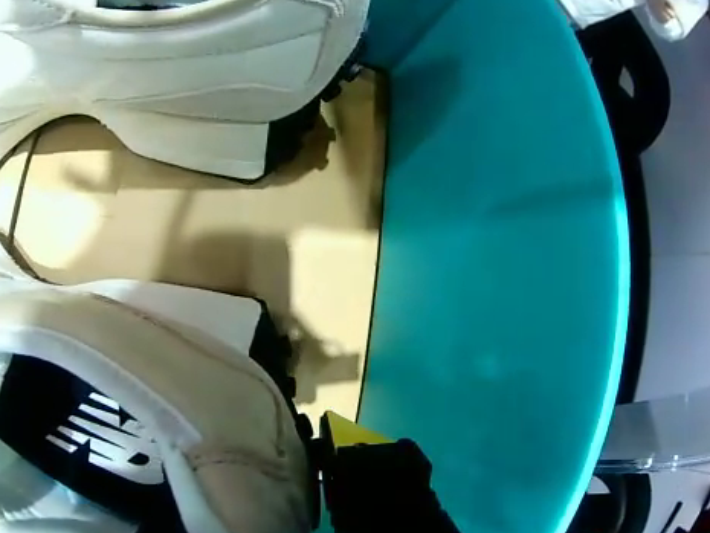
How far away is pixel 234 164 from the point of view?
13.8 centimetres

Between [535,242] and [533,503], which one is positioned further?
[535,242]

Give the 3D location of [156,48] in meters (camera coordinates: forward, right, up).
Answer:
(0.062, -0.052, 0.064)

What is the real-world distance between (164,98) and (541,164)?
0.127 meters

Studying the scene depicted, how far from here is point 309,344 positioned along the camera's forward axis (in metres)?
0.163

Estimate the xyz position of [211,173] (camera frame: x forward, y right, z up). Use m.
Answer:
(0.144, -0.069, 0.047)

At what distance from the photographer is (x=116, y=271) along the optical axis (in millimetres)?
125

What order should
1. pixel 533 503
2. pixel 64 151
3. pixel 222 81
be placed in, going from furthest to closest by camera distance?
pixel 64 151
pixel 222 81
pixel 533 503

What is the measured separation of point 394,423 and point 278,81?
5.86 inches

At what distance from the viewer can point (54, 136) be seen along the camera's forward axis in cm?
10.9

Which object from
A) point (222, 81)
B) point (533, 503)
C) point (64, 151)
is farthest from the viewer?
point (64, 151)

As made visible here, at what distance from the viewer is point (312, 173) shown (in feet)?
0.561

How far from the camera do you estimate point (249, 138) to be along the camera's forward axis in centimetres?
12.6

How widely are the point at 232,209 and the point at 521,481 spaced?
0.166 m

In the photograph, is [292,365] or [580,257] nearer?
[580,257]

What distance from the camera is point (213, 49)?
0.233ft

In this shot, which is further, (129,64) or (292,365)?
(292,365)

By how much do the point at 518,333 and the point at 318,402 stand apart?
114 millimetres

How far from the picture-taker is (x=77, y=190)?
0.384ft

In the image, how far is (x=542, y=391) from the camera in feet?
0.250

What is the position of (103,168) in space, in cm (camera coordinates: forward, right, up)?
(12.4, -12.6, 5.5)

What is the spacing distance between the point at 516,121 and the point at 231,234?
0.136 metres

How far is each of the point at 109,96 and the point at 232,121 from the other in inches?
2.02
